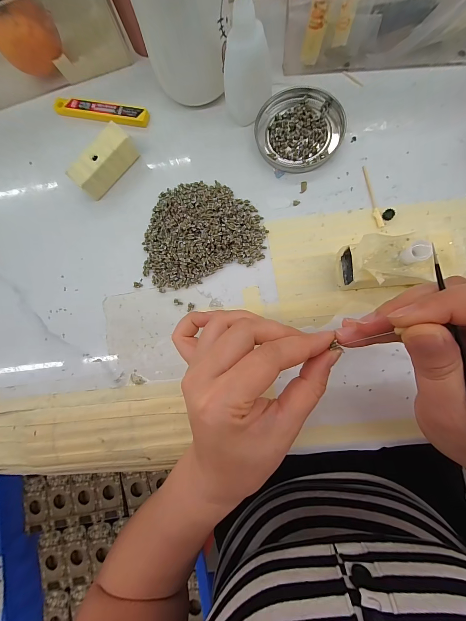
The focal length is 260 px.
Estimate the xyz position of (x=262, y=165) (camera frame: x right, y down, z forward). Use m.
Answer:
(0.028, -0.137, 0.247)

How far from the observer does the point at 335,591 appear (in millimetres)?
172

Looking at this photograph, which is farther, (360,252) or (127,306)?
(127,306)

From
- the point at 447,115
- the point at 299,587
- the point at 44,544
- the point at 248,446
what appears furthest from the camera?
the point at 44,544

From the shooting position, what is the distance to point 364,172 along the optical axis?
0.236 metres

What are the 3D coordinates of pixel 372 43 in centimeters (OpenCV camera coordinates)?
(12.1, -23.2, 22.7)

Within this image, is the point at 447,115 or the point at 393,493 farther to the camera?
the point at 393,493

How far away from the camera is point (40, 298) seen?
258 millimetres

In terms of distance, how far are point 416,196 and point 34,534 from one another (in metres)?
0.807

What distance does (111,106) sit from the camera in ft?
0.863

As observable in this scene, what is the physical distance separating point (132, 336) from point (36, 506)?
53.3 centimetres

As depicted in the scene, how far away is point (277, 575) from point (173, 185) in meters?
0.330

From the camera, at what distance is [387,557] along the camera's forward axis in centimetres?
18.8

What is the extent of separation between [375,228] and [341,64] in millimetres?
162

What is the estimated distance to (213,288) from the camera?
0.239 meters

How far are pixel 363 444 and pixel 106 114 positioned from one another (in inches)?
15.28

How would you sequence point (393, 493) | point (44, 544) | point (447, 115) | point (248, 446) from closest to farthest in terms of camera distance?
point (248, 446), point (447, 115), point (393, 493), point (44, 544)

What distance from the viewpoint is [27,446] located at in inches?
9.29

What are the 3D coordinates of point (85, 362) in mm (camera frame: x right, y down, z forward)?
(-138, 48, 244)

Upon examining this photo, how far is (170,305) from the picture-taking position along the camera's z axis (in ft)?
0.793

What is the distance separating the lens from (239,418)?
135 millimetres

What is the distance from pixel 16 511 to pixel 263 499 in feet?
1.639
